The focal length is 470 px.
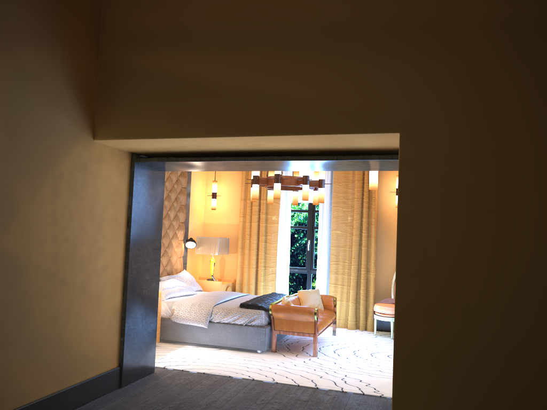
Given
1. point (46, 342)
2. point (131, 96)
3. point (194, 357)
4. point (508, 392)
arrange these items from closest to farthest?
point (508, 392) < point (46, 342) < point (131, 96) < point (194, 357)

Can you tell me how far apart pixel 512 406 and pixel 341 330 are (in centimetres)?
480

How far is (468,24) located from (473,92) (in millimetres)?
466

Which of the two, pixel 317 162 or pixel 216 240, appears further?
pixel 216 240

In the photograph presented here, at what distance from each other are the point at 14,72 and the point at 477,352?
11.7 feet

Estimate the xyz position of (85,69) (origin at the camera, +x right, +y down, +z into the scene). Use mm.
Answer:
(-1530, -1184, 3858)

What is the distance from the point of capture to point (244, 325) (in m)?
5.96

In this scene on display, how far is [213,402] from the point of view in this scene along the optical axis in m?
4.11

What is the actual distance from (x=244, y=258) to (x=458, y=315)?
18.3ft

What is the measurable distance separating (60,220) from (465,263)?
2943 millimetres

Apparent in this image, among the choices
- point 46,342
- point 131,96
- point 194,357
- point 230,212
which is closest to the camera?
point 46,342

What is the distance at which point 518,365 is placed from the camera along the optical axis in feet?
9.73

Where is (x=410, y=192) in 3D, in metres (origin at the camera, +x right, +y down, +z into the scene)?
(0.93, -0.15, 3.22)

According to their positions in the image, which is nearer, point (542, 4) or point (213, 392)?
point (542, 4)

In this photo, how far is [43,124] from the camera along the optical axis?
3437 millimetres

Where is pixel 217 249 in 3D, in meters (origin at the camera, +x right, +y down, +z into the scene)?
(-0.95, 0.58, 8.02)

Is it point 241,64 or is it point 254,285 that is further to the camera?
point 254,285

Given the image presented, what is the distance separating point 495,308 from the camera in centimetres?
302

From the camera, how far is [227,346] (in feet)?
19.7

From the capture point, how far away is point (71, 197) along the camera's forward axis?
373cm

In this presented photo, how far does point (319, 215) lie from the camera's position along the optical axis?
8.17 m

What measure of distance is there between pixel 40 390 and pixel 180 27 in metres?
2.98

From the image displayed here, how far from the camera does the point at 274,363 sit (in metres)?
5.44
